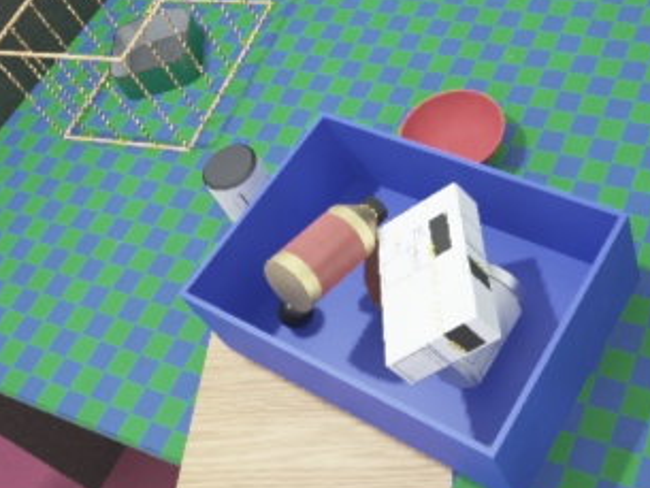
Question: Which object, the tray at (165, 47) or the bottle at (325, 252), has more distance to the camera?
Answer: the tray

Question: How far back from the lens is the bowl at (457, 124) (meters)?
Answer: 1.120 m

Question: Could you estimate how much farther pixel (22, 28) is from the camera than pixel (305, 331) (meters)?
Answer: 0.392 m

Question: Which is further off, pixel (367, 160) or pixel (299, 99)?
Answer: pixel (299, 99)

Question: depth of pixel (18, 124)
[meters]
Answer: 1.435 m

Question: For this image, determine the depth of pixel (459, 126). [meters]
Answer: 1.119 m

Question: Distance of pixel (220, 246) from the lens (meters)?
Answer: 0.991 m

